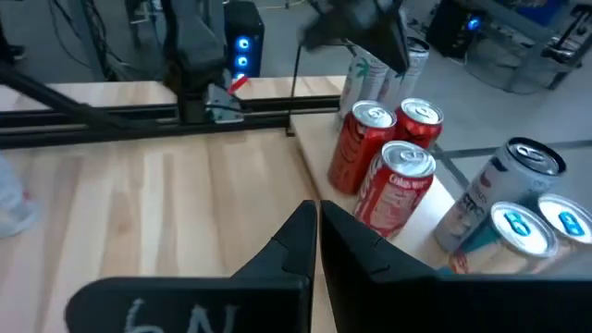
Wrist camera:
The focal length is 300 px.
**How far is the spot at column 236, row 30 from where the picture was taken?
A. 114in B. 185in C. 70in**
C.

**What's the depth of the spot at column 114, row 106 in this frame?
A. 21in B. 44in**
A.

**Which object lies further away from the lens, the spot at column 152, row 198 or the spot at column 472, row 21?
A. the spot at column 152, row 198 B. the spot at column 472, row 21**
B.

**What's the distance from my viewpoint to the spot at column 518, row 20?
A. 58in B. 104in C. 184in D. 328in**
B.

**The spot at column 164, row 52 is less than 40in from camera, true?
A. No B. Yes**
B.

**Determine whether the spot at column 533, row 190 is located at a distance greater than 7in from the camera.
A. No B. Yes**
B.

